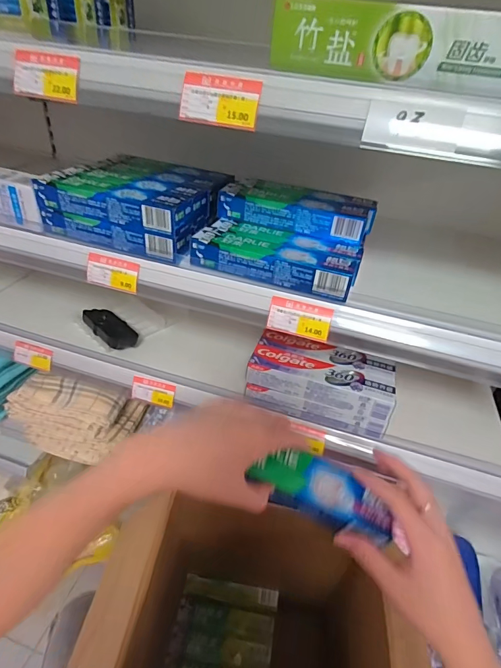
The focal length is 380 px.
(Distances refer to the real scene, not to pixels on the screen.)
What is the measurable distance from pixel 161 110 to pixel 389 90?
23.2 centimetres

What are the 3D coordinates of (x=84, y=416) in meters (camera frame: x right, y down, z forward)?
(-0.277, 0.138, 0.638)

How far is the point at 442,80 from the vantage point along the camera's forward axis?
0.957ft

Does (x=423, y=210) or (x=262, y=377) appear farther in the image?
(x=423, y=210)

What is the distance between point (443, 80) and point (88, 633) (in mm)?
676

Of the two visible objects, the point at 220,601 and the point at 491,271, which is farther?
the point at 220,601

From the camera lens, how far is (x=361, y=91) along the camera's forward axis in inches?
11.76

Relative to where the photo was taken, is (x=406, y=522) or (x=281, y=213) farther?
(x=281, y=213)

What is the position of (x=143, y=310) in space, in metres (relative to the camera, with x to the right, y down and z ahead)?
(-0.202, -0.044, 0.718)

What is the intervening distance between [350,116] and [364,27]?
0.062m

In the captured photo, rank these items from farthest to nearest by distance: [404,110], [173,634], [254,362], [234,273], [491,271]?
[173,634] → [491,271] → [254,362] → [234,273] → [404,110]

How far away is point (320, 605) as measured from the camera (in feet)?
2.486

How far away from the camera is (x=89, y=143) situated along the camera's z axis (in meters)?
0.798

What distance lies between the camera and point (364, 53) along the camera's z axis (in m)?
0.298

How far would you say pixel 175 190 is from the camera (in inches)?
18.21

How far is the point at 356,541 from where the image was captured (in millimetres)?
324

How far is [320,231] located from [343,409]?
0.233 meters

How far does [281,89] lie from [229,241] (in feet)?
0.532

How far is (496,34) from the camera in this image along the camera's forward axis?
0.272 metres

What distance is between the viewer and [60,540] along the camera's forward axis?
27.5 cm

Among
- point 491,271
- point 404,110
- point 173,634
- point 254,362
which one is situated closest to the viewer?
point 404,110

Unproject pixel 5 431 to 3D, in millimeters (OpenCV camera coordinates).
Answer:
(-540, 216, 841)

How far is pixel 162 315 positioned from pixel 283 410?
30.5 centimetres
